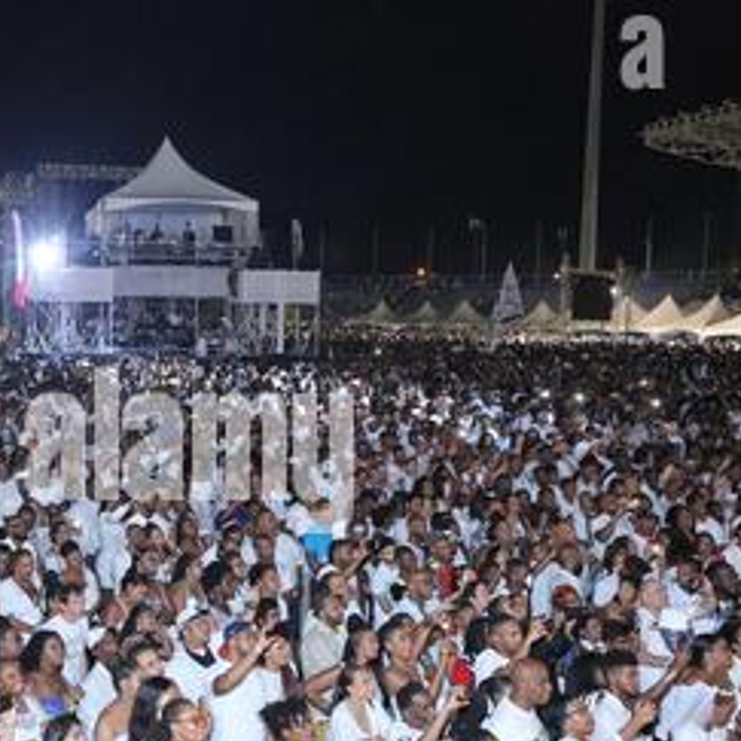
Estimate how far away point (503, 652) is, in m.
6.262
